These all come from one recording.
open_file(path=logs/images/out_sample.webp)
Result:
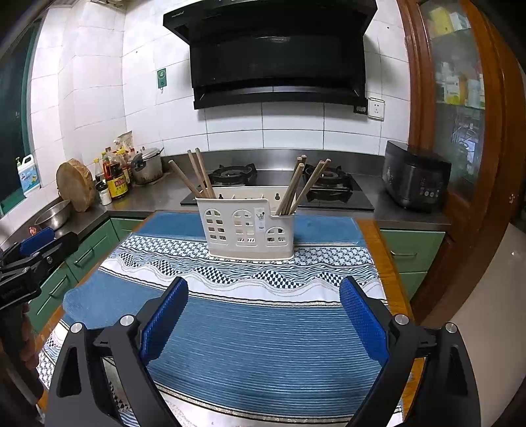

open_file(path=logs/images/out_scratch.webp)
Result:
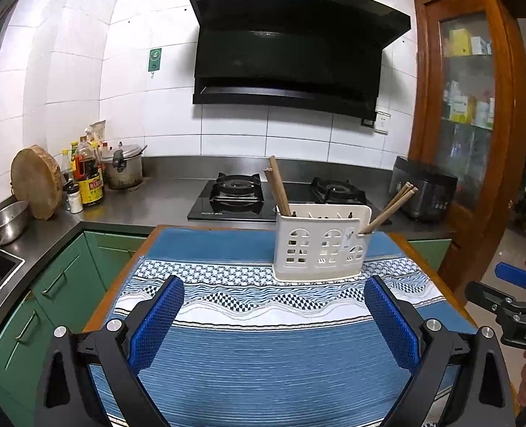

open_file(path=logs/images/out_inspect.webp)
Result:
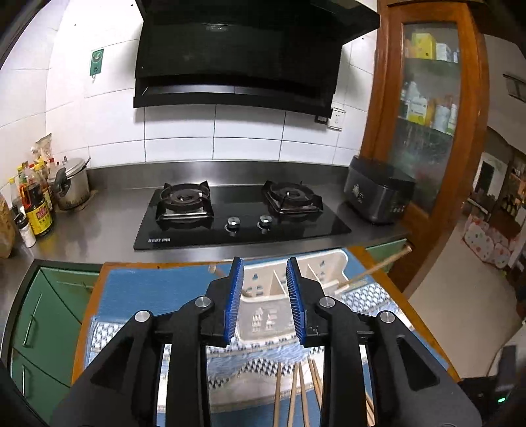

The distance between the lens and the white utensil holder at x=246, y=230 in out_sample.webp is 39.6cm.
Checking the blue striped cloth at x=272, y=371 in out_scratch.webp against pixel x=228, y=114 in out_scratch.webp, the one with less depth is the blue striped cloth at x=272, y=371 in out_scratch.webp.
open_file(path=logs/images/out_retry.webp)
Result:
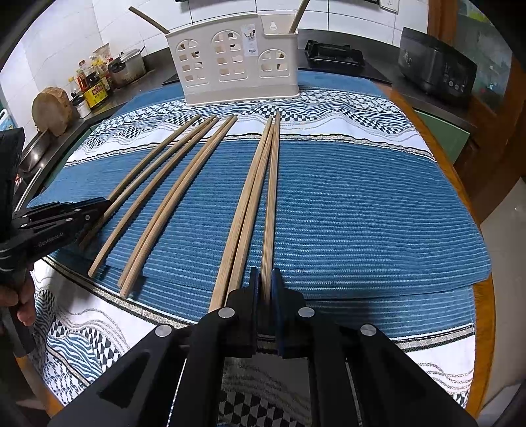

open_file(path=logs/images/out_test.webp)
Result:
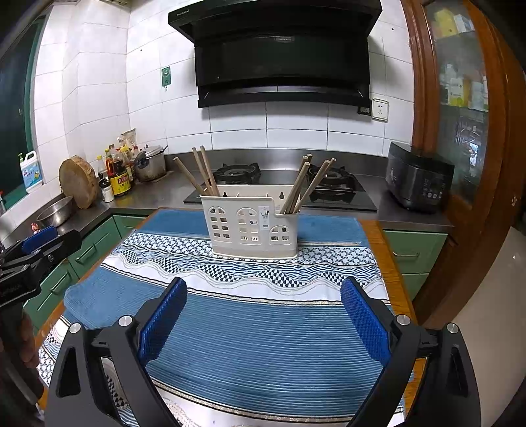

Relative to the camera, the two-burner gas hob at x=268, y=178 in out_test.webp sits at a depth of 97.2cm.
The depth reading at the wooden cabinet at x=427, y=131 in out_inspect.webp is 69.8cm.
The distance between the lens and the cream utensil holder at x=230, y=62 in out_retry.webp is 22.0cm.
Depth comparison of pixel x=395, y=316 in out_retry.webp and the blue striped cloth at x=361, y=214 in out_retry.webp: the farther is the blue striped cloth at x=361, y=214 in out_retry.webp.
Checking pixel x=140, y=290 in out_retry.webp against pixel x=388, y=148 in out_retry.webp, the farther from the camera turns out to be pixel x=388, y=148 in out_retry.webp.
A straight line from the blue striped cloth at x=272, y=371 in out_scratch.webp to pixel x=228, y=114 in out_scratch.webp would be 105.0cm long.
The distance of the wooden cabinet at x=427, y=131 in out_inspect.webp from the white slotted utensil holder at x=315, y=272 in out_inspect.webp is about 93.8cm.
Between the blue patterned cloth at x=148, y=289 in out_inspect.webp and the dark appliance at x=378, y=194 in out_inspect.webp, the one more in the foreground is the blue patterned cloth.
